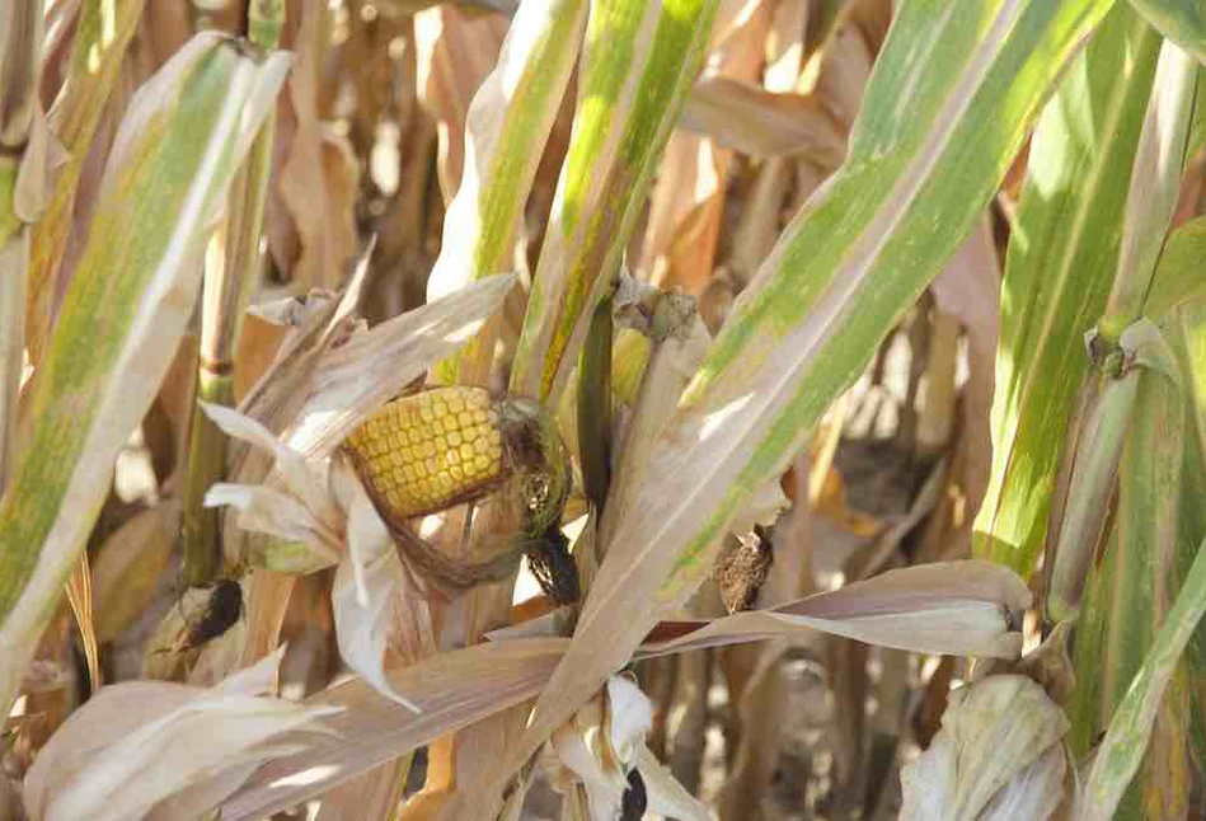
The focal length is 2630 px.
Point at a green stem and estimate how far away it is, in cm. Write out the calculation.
Position in the image: (219, 353)
Edges: (188, 582), (270, 115)
Span in the image = √((270 - 188)² + (582 - 115)²) = 474 px
Physical span ≈ 18.9 cm
Depth = focal length × physical span / span in the image = 2630 × 18.9 / 474 = 104.9 cm
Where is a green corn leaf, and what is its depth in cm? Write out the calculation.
Position in the image: (1060, 277)
Edges: (999, 559), (1121, 6)
Span in the image = √((1121 - 999)² + (559 - 6)²) = 566 px
Physical span ≈ 26.2 cm
Depth = focal length × physical span / span in the image = 2630 × 26.2 / 566 = 121.7 cm
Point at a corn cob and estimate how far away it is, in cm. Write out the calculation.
Position in the image: (469, 470)
Edges: (370, 417), (576, 575)
Span in the image = √((576 - 370)² + (575 - 417)²) = 260 px
Physical span ≈ 10.6 cm
Depth = focal length × physical span / span in the image = 2630 × 10.6 / 260 = 107.2 cm
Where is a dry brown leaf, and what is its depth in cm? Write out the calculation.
Position in the image: (883, 613)
Edges: (639, 651), (1028, 601)
Span in the image = √((1028 - 639)² + (651 - 601)²) = 392 px
Physical span ≈ 17.3 cm
Depth = focal length × physical span / span in the image = 2630 × 17.3 / 392 = 116.1 cm
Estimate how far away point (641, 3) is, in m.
1.134
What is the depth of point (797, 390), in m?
1.091
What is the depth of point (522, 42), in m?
1.153
